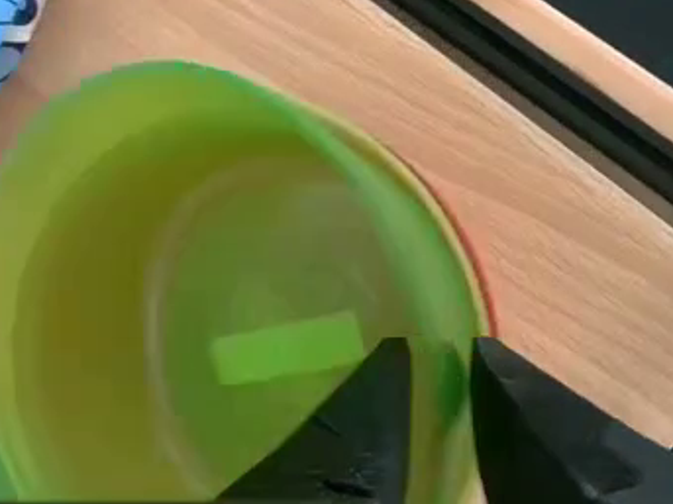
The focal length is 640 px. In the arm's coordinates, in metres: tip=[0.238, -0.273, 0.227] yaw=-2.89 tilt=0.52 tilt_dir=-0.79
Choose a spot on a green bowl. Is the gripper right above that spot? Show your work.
Green bowl: pixel (218, 244)
Spot straight below the gripper: (456, 376)
Offset right in the image ≈ -0.057 m
Offset up in the image ≈ 0.027 m
Image right, in the arm's axes = (cos(yaw), sin(yaw)) = (cos(-2.89), sin(-2.89)) = (-0.969, -0.249)
Image up, in the arm's axes = (-sin(yaw), cos(yaw)) = (0.249, -0.969)
Move = offset right × image right + offset up × image up = -0.057 × (-0.969, -0.249) + 0.027 × (0.249, -0.969) = (0.062, -0.012) m
Goal = tip + move = (0.238, -0.273) + (0.062, -0.012) = (0.300, -0.285) m
Distance to move = √(0.062² + (-0.012)²) = 0.063 m
Lined up (within 0.02 m)? 0.063 ≥ 0.02, so no
